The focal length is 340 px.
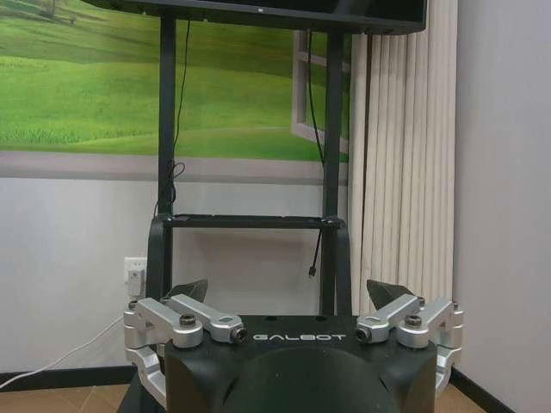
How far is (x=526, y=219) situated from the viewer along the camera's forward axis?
3.065ft

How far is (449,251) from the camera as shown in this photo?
1.170 m

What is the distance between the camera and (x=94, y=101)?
1.089 meters

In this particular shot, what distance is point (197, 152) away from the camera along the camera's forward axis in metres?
1.154

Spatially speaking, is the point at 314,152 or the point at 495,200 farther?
the point at 314,152

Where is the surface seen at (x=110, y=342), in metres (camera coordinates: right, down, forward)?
(-0.546, 0.457, 1.141)

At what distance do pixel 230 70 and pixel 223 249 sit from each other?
622 mm

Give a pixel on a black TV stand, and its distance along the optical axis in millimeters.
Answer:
(249, 221), 892 millimeters

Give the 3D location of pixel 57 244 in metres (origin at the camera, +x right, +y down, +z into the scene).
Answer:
(-0.699, 0.117, 1.096)

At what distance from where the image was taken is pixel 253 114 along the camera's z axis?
117.8 cm

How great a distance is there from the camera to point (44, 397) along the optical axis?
1.062 metres

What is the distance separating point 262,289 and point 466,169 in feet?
2.710

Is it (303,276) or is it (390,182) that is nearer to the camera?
(390,182)

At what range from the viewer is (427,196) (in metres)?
1.146

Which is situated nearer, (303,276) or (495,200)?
(495,200)

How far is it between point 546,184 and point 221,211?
95.3cm

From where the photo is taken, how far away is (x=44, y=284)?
3.598ft

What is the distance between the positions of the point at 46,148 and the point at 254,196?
0.691m
